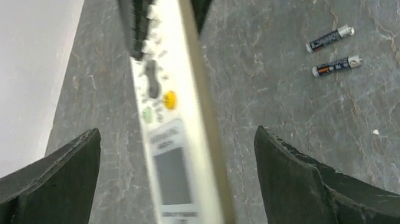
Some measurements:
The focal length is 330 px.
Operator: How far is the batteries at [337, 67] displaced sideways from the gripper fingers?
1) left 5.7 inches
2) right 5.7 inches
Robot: 2) right 5.7 inches
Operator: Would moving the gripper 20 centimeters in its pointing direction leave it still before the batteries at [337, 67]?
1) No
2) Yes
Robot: 1) No
